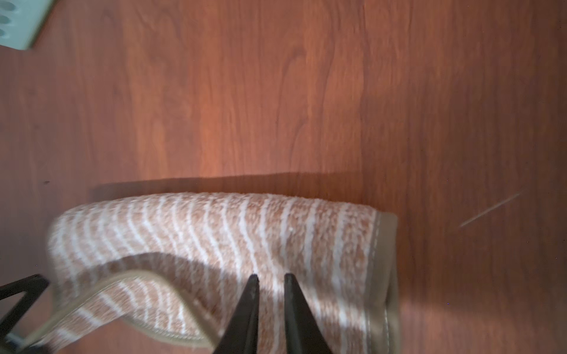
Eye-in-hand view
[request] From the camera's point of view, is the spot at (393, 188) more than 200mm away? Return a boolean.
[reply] False
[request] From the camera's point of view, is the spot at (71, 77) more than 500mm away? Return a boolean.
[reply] False
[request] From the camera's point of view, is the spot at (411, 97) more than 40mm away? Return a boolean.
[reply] True
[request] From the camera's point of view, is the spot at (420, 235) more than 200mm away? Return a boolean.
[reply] False
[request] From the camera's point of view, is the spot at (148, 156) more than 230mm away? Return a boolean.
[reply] False
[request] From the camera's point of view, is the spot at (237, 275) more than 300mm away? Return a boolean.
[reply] False
